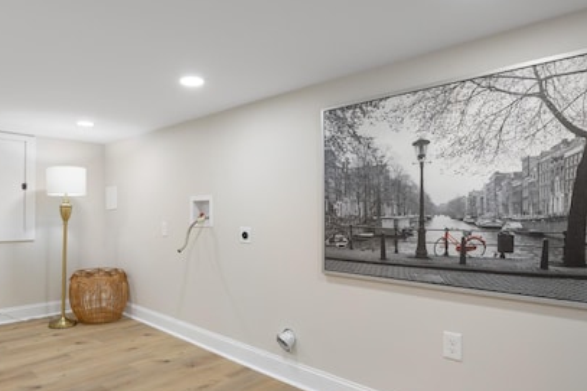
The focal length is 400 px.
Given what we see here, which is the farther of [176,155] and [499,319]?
[176,155]

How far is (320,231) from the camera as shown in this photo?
2692 millimetres

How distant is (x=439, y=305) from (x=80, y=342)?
295 cm

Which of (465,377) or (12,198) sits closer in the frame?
(465,377)

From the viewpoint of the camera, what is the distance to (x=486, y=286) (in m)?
2.09

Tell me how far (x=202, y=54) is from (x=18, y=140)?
2.94 meters

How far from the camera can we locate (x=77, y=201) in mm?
4360

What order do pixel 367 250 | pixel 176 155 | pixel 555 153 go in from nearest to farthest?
pixel 555 153 < pixel 367 250 < pixel 176 155

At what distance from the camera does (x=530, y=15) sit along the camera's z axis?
200 cm

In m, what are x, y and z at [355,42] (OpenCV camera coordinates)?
(0.29, -0.76, 2.19)

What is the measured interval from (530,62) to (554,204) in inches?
25.4

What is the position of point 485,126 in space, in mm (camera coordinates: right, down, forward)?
(898, -318, 2146)

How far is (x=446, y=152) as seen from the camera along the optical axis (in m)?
2.26

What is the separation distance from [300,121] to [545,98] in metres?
1.36

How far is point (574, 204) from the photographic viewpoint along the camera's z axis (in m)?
1.90

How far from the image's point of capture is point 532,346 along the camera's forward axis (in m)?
1.96

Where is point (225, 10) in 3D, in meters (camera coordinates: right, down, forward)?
(-0.31, -0.79, 1.78)

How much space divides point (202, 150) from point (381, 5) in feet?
6.77

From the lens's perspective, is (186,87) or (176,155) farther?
(176,155)

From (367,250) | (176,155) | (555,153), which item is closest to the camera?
(555,153)

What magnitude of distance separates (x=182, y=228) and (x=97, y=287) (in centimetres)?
120

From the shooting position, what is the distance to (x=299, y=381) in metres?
2.69

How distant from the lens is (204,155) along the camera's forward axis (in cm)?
348
